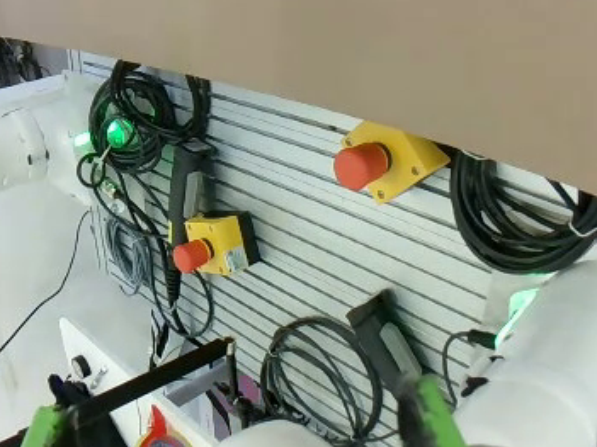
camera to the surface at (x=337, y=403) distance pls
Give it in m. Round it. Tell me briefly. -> The surface at (x=337, y=403) sits about 0.82 m away.
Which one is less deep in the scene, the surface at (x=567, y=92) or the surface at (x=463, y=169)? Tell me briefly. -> The surface at (x=567, y=92) is in front.
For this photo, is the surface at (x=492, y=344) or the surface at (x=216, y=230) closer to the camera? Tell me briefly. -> The surface at (x=492, y=344), I think.
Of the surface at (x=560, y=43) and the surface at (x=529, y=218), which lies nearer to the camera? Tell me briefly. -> The surface at (x=560, y=43) is closest.
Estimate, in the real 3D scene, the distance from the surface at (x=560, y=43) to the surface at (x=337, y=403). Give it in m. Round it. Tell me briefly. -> Best guess: 0.62 m.
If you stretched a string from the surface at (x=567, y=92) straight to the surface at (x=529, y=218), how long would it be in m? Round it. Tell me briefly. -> I get 0.22 m.
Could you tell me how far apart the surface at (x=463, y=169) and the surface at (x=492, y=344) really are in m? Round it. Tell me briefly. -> Looks like 0.16 m.
